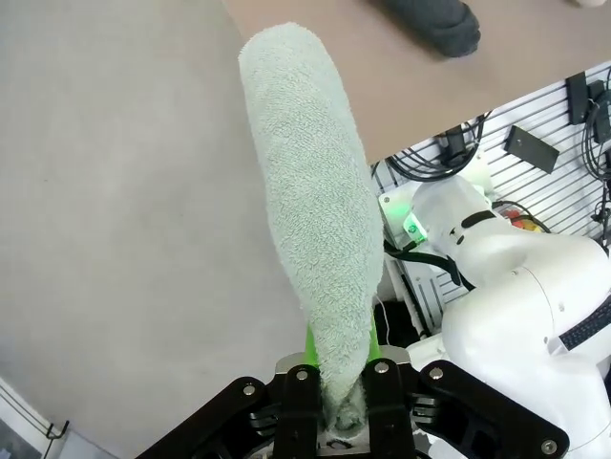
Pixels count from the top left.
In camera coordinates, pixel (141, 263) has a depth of 1.6 meters.
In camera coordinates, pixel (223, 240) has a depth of 1.5 meters.
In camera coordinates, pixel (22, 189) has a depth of 1.4 meters.
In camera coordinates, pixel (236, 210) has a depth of 1.5 meters.
